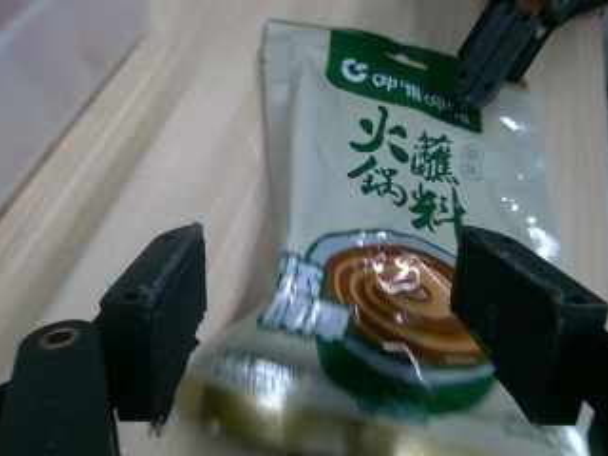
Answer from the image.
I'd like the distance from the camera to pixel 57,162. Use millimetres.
143 millimetres
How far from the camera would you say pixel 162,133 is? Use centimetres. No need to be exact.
15 centimetres
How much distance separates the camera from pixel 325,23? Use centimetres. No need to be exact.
20 centimetres
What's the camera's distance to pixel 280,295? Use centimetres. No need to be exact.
11 centimetres
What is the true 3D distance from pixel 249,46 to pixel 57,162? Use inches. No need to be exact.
4 inches
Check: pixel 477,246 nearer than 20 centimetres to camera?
yes
